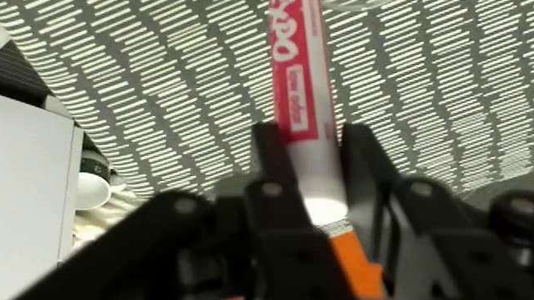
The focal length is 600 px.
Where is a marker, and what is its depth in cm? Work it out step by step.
Pixel: (303, 96)
Endpoints: (272, 64), (327, 57)
Apparent span = sqrt((327 - 272)^2 + (64 - 57)^2) = 55 px
True span: about 1.7 cm
Depth = focal length * true span / apparent span = 600 * 1.7 / 55 = 18.5 cm
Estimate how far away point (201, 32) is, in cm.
42.2
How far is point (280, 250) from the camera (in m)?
0.099
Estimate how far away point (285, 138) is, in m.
0.170
